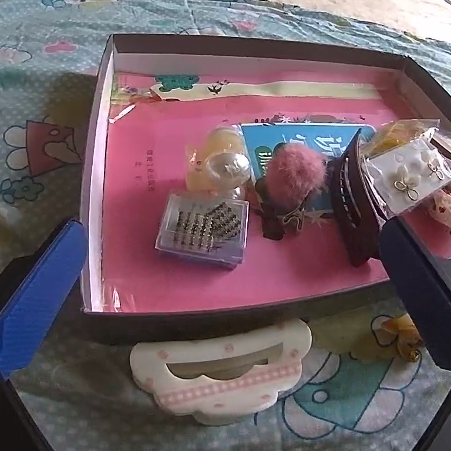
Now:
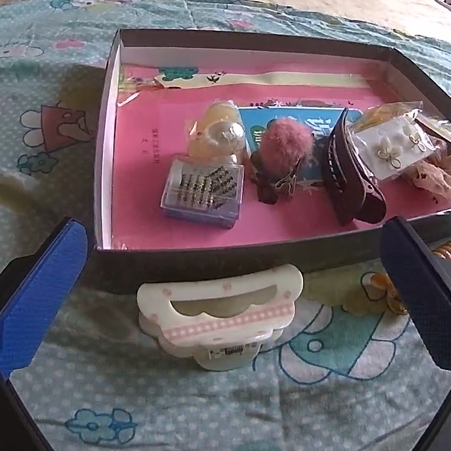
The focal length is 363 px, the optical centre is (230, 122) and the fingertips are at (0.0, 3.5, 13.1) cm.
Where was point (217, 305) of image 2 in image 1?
[218, 366]
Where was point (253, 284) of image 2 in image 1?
[257, 343]
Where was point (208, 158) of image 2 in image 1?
[208, 191]
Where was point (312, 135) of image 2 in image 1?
[323, 161]
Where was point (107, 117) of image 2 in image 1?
[97, 135]
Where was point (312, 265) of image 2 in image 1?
[320, 312]
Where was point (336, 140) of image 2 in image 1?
[349, 165]
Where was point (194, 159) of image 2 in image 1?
[193, 193]
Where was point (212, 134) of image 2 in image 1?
[213, 166]
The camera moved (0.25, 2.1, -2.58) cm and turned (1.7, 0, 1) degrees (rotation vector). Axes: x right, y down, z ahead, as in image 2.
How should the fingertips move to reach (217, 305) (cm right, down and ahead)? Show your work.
Match in image 1: (218, 366)
Lens distortion: too large to triangulate
Depth by eye ≈ 14.2 cm
Right of the camera ≈ -0.6 cm
Down from the camera ≈ 7.9 cm
From the fingertips = (right, down, depth) − fingertips = (-0.6, 7.9, 14.2) − (0.0, 3.5, 13.1) = (-0.6, 4.4, 1.1) cm
Would closing now pinch that exact spot? no
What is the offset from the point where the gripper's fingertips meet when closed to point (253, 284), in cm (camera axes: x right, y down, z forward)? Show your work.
Match in image 1: (257, 343)
Lens distortion: too large to triangulate
Depth by eye ≈ 15.0 cm
Right of the camera ≈ 1.0 cm
Down from the camera ≈ 7.2 cm
From the fingertips = (right, down, depth) − fingertips = (1.0, 7.2, 15.0) − (0.0, 3.5, 13.1) = (1.0, 3.7, 1.9) cm
Would closing now pinch that exact spot? no
